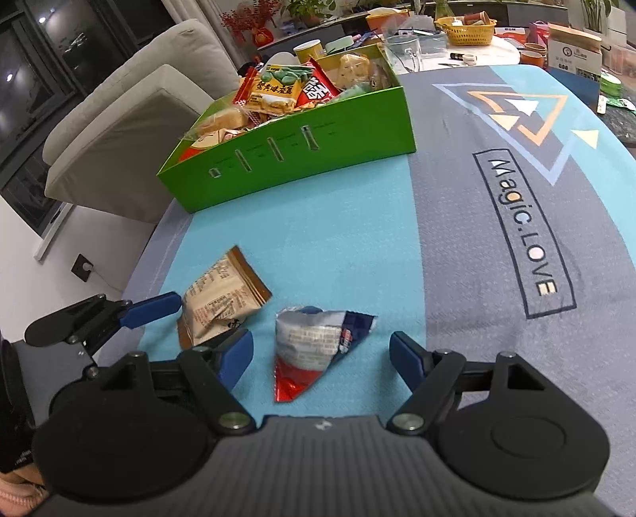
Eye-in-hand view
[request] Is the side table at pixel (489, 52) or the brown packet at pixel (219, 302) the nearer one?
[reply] brown packet
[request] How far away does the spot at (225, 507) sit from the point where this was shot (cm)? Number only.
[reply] 3.2
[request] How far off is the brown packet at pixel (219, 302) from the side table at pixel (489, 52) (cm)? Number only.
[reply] 93.1
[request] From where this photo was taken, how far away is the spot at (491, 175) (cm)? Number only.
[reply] 21.0
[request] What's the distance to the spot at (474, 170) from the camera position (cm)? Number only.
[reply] 22.0
